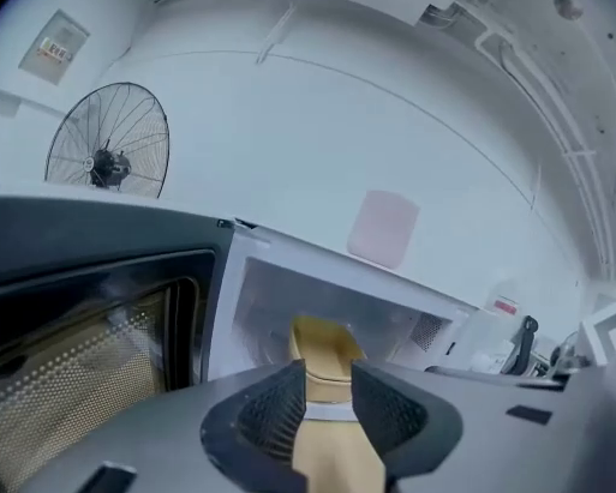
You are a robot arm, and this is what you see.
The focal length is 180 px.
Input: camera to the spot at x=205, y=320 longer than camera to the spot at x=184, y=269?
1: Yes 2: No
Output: 1
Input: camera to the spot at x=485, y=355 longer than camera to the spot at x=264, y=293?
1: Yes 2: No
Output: 2
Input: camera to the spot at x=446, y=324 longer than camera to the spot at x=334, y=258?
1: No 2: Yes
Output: 2
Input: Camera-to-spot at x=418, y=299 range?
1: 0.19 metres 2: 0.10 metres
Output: 1
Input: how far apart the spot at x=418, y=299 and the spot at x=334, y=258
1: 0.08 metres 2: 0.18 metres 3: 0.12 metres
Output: 3
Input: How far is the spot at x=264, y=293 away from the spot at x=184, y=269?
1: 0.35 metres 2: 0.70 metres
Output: 1
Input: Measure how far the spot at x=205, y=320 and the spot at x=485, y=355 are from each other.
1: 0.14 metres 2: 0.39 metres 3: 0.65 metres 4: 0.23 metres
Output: 2
